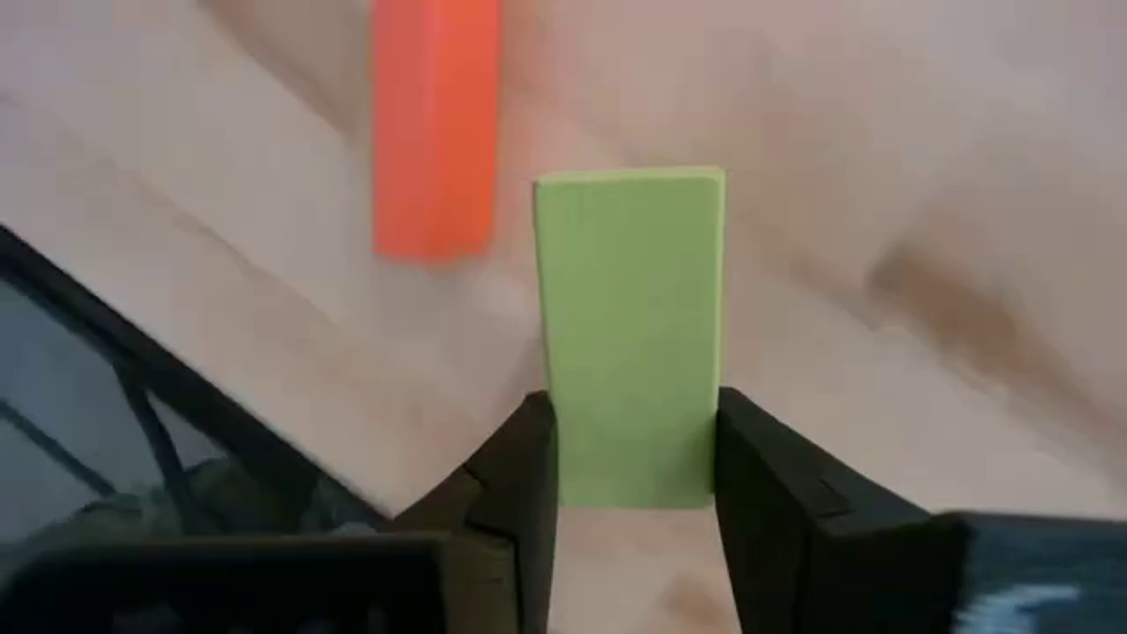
### If you widened the canvas to add room next to the lime green bar at (627,222) on the side away from the red-orange bar at (435,36), which edge would you extend, left or right?
right

### In image pixel coordinates, with x growing rightward, does the lime green bar at (627,222) have a larger x value than the red-orange bar at (435,36)?
yes

